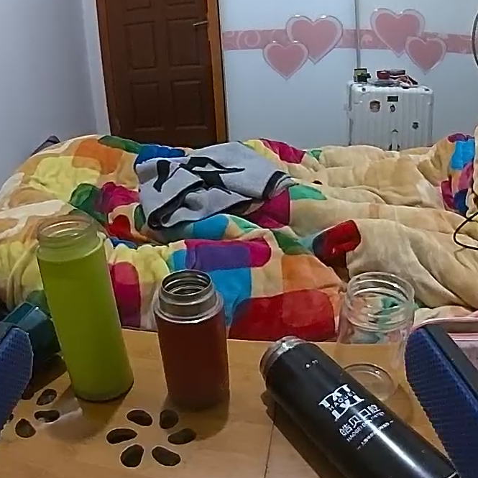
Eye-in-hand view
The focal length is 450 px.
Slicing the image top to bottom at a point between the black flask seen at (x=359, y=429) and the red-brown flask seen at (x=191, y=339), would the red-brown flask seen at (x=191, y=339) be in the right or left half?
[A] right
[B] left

B

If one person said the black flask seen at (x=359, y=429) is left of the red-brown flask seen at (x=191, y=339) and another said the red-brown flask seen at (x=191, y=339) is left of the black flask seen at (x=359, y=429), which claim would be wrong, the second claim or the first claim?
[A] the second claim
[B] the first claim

B

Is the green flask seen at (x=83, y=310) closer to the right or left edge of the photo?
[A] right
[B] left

B

